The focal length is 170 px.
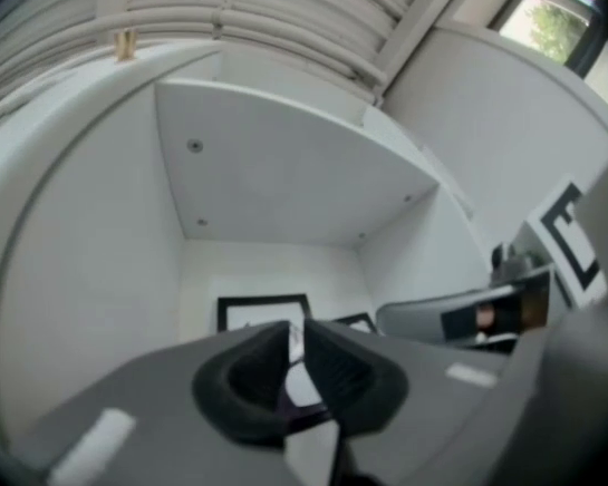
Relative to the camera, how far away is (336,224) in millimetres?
304

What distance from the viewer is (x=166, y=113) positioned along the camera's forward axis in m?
0.089

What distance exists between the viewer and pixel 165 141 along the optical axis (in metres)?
0.110

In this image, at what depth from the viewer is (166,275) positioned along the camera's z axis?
0.546ft

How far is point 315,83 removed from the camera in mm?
310

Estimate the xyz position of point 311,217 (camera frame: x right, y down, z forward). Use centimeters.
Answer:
(1.3, -4.1, 26.9)

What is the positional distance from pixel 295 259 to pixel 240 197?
0.172 m

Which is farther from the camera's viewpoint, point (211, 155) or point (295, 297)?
point (295, 297)

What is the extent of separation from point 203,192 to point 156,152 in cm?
7.3

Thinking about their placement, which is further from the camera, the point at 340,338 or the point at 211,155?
the point at 211,155

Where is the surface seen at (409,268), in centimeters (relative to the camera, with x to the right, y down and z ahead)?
(20.1, 4.9, 29.2)

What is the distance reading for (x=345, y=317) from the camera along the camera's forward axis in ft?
0.996

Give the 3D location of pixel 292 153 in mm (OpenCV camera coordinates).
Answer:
(-11, -91, 157)

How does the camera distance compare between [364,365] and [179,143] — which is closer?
[364,365]

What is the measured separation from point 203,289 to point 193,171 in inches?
7.09

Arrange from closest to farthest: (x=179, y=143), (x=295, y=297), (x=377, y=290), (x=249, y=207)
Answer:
(x=179, y=143) → (x=249, y=207) → (x=295, y=297) → (x=377, y=290)

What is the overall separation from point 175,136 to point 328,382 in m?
0.218

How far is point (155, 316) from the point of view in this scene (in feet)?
0.423

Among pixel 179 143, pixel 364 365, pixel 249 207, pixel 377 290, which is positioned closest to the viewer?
pixel 364 365

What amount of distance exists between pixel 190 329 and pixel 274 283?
0.508 ft

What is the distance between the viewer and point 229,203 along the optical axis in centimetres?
20.4

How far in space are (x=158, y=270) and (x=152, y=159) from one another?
113mm

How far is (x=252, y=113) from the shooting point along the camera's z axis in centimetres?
11.3
